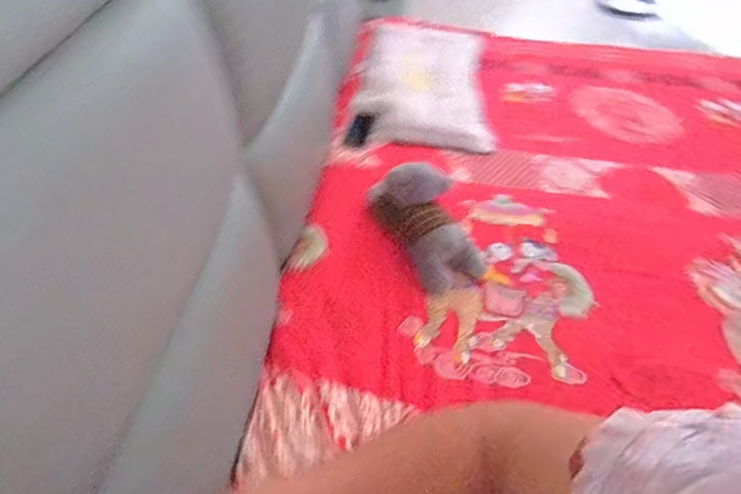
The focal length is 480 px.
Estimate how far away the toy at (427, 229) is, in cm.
106.3
